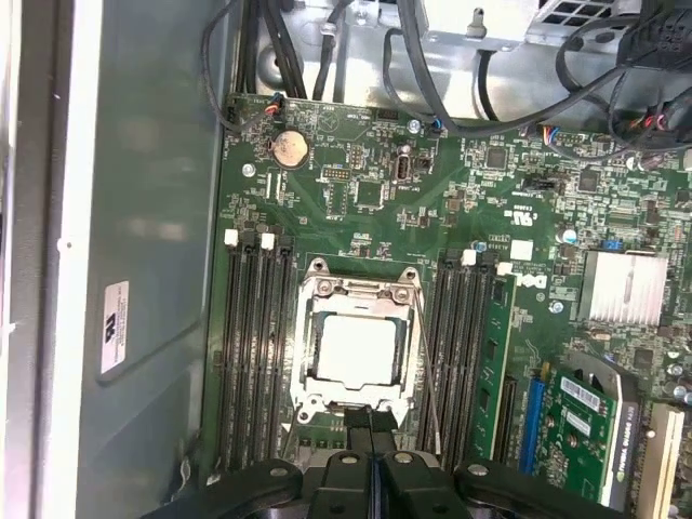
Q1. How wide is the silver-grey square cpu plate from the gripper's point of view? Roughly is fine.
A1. 5cm

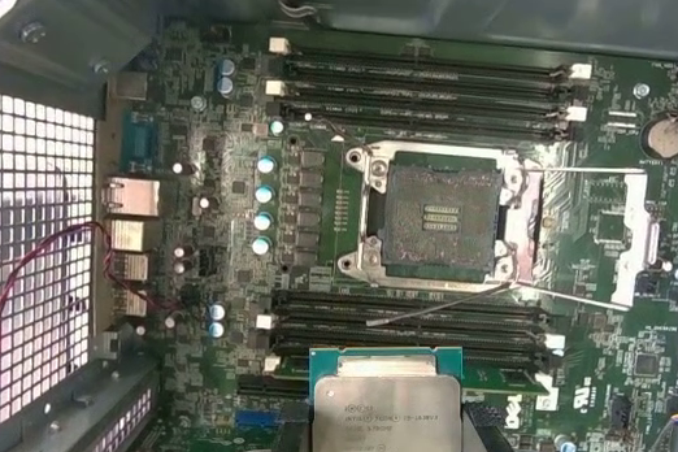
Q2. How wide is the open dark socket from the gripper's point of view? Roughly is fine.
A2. 9cm

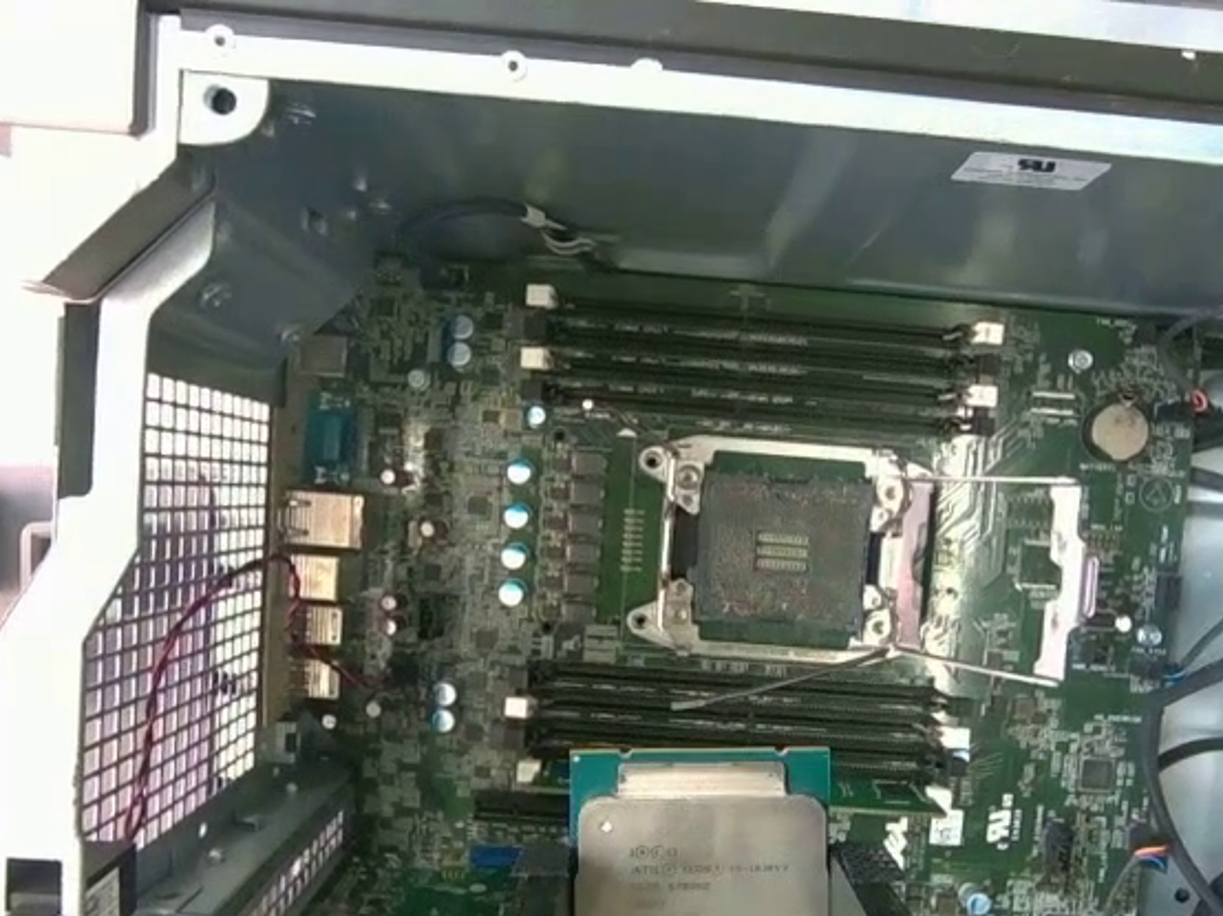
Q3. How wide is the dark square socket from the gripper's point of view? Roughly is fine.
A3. 6cm

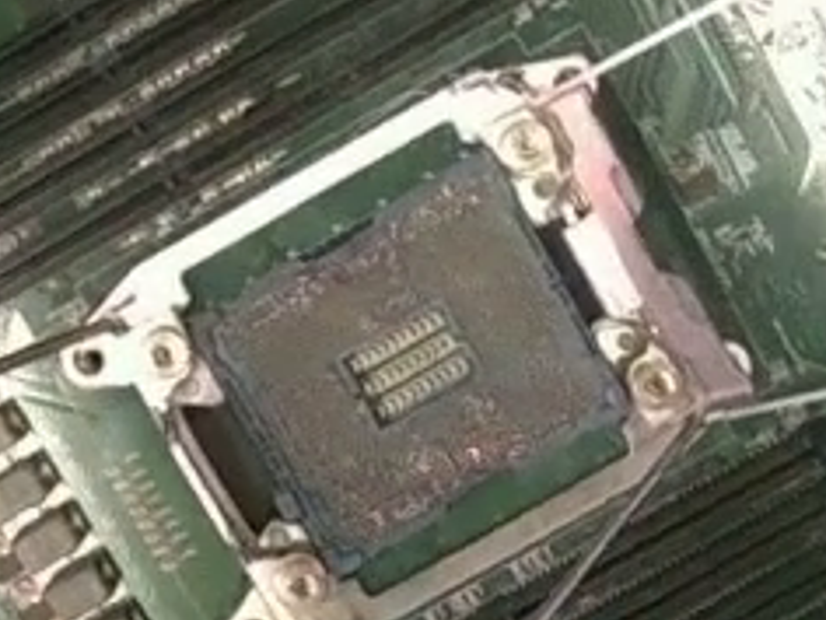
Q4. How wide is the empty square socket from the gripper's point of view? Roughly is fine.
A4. 6cm

